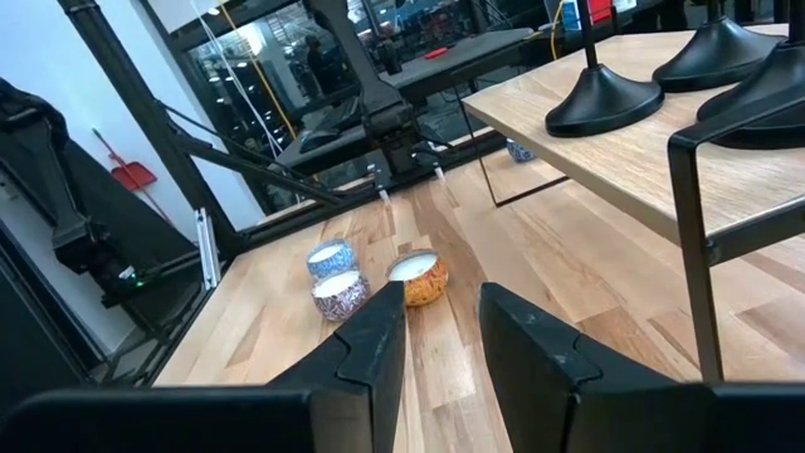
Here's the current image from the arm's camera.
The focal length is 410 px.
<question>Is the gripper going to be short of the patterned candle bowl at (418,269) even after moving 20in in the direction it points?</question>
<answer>No</answer>
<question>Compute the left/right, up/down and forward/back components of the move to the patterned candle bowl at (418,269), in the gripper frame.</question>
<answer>Left 0.2in, down 5.0in and forward 10.7in</answer>
